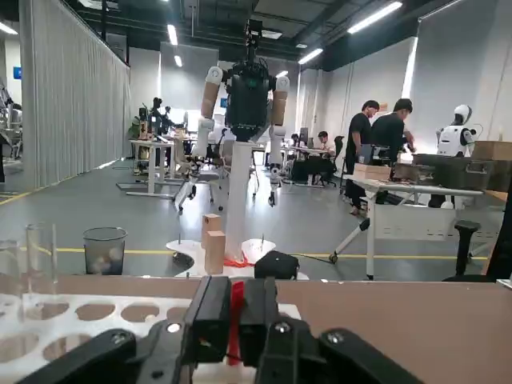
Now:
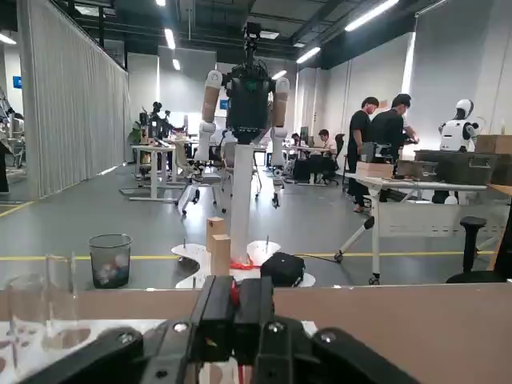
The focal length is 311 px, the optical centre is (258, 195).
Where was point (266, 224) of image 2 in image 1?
[261, 222]
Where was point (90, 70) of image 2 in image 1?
[91, 63]
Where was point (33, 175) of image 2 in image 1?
[30, 166]
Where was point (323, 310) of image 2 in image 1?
[311, 303]
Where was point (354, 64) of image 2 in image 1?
[356, 67]
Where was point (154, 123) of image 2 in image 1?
[153, 118]
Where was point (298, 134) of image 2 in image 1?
[297, 134]
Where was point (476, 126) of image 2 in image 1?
[473, 132]
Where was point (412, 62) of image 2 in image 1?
[413, 67]
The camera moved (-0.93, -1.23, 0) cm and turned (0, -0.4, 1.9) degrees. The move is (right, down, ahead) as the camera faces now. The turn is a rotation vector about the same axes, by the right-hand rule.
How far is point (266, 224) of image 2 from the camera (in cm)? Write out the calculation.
Match in image 1: (261, 222)
Lens distortion: small
Corrected for the turn = (261, 222) rotated by (0, 0.4, -1.9) degrees = (264, 222)
Shift in x = 264 - 266 = -2 px, too small to triangulate
Depth by eye ~ 352.0 cm
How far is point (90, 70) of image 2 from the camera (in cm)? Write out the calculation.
Match in image 1: (91, 63)
Lens distortion: small
Corrected for the turn = (91, 63) rotated by (0, 0.4, -1.9) degrees = (90, 69)
Shift in y = 69 - 70 = -1 px, too small to triangulate
Depth by eye ~ 556.5 cm
